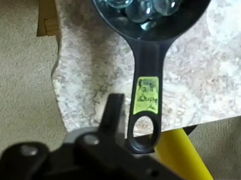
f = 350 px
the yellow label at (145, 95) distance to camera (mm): 226
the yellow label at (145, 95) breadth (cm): 1.6
